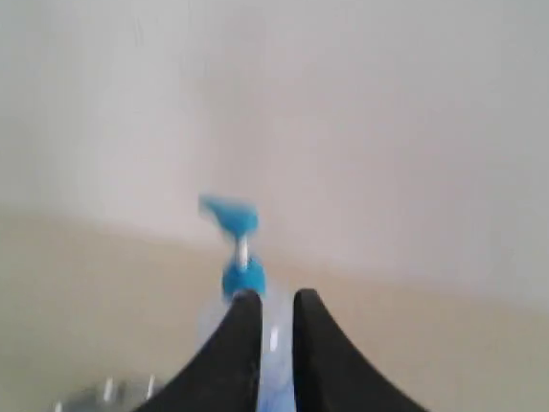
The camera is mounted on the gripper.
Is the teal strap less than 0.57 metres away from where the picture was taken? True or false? No teal strap in view
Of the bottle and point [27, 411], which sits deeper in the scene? Point [27, 411]
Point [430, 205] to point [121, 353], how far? 0.409 metres
